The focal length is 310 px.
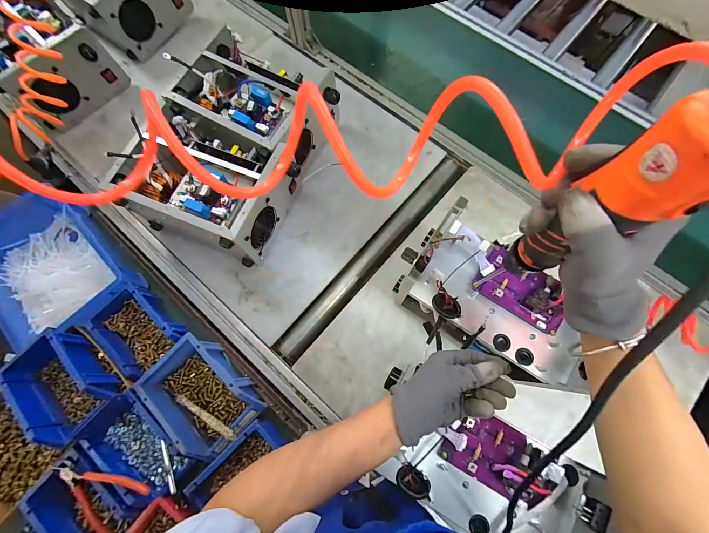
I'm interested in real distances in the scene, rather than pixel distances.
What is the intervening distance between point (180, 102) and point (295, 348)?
53.7 centimetres

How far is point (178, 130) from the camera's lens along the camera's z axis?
0.634m

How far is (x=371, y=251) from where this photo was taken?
68.2 centimetres

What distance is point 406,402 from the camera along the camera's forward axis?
1.084 ft

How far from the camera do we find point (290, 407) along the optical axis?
0.585 meters

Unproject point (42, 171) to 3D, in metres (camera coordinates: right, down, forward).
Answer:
(-0.715, -0.217, 0.719)

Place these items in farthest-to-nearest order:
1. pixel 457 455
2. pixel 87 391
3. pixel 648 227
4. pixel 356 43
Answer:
1. pixel 356 43
2. pixel 87 391
3. pixel 457 455
4. pixel 648 227

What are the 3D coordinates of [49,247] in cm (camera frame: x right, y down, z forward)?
(-62.9, -3.9, 64.5)

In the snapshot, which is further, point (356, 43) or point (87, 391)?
point (356, 43)

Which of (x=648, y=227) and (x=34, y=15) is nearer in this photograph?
(x=648, y=227)

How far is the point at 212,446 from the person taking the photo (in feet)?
1.683

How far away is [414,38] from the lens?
957 mm

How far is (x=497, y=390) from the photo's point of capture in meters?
0.349

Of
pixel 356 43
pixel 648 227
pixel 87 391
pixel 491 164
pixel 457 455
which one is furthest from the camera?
pixel 356 43

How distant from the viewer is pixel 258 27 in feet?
2.847

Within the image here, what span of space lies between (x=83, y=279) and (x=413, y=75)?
0.888m

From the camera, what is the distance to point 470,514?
406mm

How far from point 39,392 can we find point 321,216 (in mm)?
569

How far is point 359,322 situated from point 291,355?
0.155 meters

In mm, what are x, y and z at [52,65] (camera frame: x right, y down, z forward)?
(-653, -433, 680)

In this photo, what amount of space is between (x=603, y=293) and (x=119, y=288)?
0.700 metres

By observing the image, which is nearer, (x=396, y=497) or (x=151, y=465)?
(x=396, y=497)

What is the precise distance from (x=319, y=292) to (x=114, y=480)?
432mm
